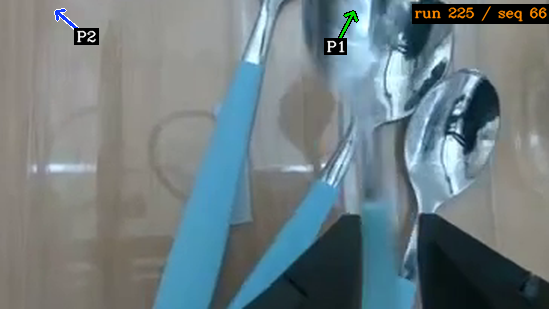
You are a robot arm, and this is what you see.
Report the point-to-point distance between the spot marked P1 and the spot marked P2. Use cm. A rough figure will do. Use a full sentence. The direct distance between the spot marked P1 and the spot marked P2 works out to 9 centimetres.
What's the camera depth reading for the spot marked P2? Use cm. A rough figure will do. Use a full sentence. The image puts the spot marked P2 at a depth of 16 centimetres.
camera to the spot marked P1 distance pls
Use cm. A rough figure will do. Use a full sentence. The spot marked P1 appears at a camera distance of 15 centimetres.
